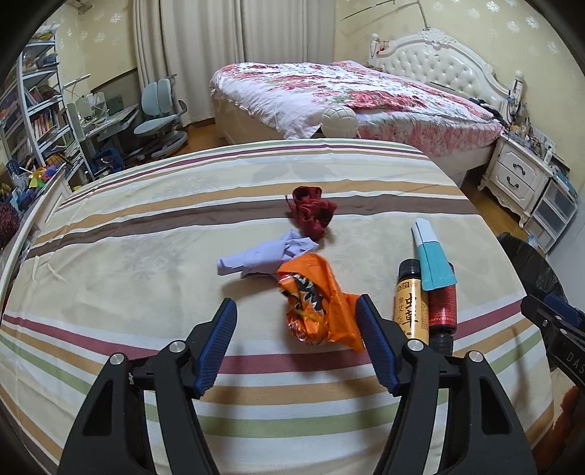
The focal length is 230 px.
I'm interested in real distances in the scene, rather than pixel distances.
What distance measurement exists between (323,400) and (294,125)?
0.589 metres

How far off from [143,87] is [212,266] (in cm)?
271.5

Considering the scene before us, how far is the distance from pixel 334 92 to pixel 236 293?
0.713 meters

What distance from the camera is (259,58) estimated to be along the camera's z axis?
1.959 meters

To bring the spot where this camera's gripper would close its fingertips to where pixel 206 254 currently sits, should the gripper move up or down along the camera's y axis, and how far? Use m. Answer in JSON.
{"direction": "up", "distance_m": 0.027}

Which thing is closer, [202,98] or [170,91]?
[170,91]

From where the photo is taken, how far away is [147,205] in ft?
0.774

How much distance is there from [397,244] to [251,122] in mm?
940

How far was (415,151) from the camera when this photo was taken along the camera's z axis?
0.332 meters

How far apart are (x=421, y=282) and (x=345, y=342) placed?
0.223 feet

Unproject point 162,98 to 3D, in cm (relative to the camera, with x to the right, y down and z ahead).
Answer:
(-132.1, -146.6, 156.3)

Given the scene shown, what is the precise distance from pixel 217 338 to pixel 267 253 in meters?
0.079

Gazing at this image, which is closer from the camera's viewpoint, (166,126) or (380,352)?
(380,352)

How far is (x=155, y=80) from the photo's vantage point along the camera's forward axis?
157.4cm

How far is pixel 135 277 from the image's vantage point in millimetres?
165

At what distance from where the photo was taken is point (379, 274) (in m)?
0.165

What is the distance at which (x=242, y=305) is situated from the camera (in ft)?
0.490

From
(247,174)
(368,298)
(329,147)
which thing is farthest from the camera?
(329,147)

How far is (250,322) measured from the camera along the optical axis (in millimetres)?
141

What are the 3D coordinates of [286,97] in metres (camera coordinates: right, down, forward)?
(-0.029, -0.460, 0.585)

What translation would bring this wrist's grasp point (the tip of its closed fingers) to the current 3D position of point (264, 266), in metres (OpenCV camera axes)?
(-0.021, -0.020, 0.022)

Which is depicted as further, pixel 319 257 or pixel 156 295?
pixel 156 295

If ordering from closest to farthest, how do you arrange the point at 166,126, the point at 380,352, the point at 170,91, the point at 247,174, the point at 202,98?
the point at 380,352
the point at 247,174
the point at 170,91
the point at 166,126
the point at 202,98

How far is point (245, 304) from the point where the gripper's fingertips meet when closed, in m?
0.040

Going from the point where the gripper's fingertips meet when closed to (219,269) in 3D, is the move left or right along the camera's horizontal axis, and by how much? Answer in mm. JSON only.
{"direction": "left", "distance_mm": 50}

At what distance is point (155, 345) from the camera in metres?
0.125

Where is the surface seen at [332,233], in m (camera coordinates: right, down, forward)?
(0.033, -0.011, 0.195)
